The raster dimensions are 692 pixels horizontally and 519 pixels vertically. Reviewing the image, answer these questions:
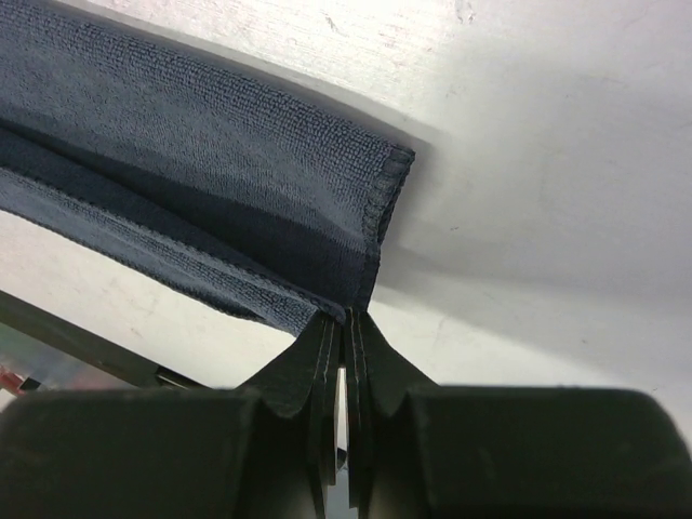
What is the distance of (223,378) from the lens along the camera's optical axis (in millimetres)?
356

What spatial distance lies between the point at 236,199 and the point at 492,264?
9.5cm

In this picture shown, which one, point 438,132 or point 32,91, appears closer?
point 438,132

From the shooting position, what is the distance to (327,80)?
11.3 centimetres

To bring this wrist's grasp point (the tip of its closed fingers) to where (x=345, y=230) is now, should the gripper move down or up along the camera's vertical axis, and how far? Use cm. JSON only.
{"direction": "up", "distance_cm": 2.8}

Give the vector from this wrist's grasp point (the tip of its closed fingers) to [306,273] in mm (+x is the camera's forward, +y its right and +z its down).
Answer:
(13, -11, -13)

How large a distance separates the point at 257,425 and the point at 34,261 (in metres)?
0.355

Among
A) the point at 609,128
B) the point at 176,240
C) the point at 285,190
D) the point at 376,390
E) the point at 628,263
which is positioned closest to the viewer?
the point at 376,390

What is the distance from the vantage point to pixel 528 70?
93 mm

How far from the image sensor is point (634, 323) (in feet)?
0.450

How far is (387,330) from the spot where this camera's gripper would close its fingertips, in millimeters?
55

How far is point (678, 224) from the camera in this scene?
0.350ft

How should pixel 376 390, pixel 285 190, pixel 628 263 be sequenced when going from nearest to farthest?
pixel 376 390, pixel 628 263, pixel 285 190

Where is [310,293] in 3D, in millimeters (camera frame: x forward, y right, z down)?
(157, -12, 13)

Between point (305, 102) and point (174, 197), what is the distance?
3.16 inches

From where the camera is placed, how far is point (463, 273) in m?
0.149

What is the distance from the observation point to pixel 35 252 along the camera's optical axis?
297 mm

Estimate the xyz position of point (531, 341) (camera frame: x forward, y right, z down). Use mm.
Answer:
(164, 72, 32)

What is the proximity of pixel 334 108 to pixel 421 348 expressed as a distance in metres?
0.122

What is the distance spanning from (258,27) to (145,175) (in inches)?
3.47

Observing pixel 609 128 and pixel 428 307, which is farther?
pixel 428 307

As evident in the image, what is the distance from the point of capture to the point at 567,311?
0.145m

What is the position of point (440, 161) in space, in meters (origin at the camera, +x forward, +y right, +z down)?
(0.119, 0.027, -0.027)

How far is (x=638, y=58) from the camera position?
8.4cm

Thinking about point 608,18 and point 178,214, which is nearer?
point 608,18

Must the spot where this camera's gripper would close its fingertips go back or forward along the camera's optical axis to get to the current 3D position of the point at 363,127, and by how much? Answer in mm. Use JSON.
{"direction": "back", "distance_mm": 30}

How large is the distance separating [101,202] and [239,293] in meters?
0.068
